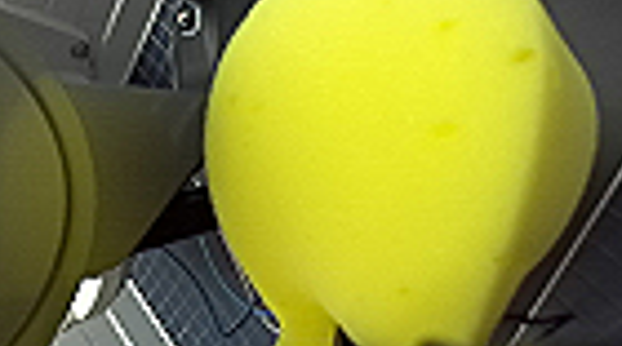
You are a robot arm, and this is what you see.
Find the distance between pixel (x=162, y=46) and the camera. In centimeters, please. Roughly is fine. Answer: About 92 cm
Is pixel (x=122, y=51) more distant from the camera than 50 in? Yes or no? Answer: No
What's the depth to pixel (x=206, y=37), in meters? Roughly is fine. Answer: About 0.60 m
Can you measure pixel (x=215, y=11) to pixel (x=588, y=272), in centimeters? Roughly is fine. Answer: About 72 cm
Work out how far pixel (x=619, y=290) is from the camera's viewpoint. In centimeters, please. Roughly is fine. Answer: About 60 cm
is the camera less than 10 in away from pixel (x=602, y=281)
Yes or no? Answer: No
